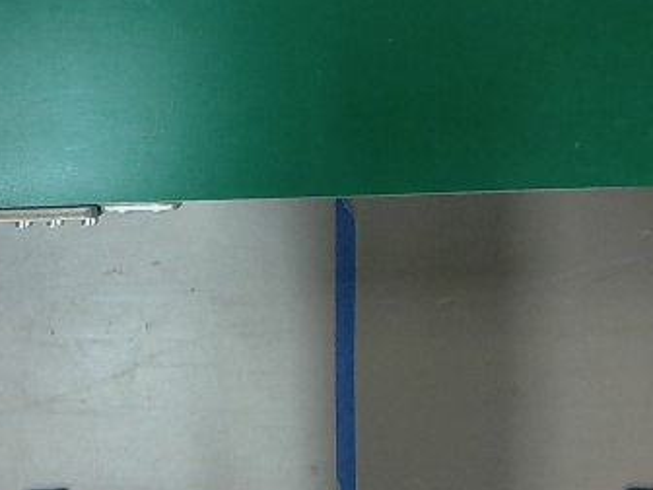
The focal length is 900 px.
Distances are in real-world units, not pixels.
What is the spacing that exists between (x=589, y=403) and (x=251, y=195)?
218mm

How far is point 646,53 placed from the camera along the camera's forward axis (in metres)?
0.36

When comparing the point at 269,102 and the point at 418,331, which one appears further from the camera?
the point at 418,331

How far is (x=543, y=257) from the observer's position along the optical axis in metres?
0.45

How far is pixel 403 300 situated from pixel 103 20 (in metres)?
0.20

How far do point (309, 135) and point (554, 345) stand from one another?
18.2cm

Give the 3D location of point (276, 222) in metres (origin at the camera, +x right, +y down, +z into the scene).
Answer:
(-0.024, -0.011, 0.442)

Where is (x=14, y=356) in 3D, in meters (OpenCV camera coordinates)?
(-0.158, 0.056, 0.453)

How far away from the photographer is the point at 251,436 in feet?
1.53

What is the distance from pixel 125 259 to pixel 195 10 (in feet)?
0.47

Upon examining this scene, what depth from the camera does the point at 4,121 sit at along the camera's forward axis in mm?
360

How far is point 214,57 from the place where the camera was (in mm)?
357

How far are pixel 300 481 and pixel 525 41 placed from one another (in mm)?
251

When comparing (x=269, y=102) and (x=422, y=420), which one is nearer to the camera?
(x=269, y=102)

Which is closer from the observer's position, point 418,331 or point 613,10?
point 613,10

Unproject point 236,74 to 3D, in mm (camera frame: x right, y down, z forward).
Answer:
(-37, -69, 359)

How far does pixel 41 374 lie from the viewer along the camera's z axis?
456 mm

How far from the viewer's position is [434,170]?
37.0 centimetres

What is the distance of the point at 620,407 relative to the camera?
0.47 meters

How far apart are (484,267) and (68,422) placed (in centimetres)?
22.5

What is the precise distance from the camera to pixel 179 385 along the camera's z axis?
18.12 inches
